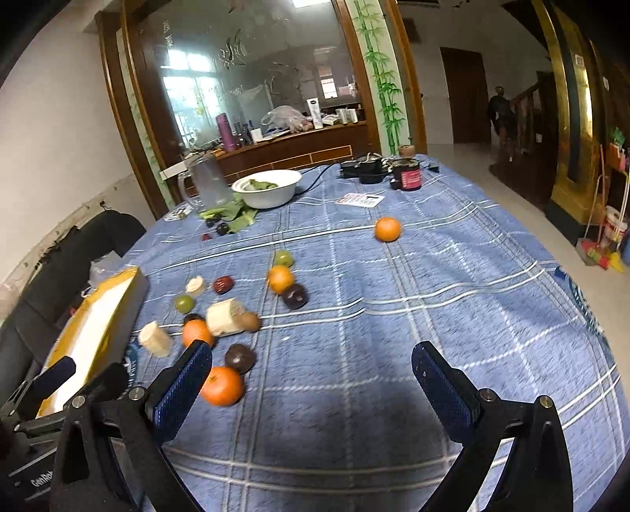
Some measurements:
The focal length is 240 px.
What distance separates the surface at (136,350) from the camera?
[A] 54.4 cm [B] 11.4 cm [C] 24.9 cm
-> [C] 24.9 cm
what is distance of the surface at (329,203) to the camera
[A] 45.5 cm [B] 76.1 cm [C] 127.3 cm
-> [A] 45.5 cm
Tell me how far into the scene the surface at (201,119) sits, measured from the camera.
[A] 115.6 cm [B] 167.8 cm
-> [A] 115.6 cm
From the camera, how far is the surface at (145,188)?
[A] 240.0 cm [B] 131.0 cm [C] 71.5 cm
-> [B] 131.0 cm
Give me the depth of the surface at (246,102).
[A] 190.2 cm [B] 106.8 cm
-> [B] 106.8 cm
Which sits closer to the camera, the surface at (377,142) or the surface at (145,254), in this frame?
[A] the surface at (377,142) [B] the surface at (145,254)
-> [B] the surface at (145,254)
I'm wondering how far the surface at (145,254) is from the surface at (329,203).
[A] 8.0 cm [B] 14.2 cm [C] 25.0 cm [D] 44.0 cm
-> [D] 44.0 cm
Now find how far the surface at (201,119) is from the surface at (136,350).
[A] 144.4 cm [B] 36.3 cm [C] 72.4 cm
-> [A] 144.4 cm
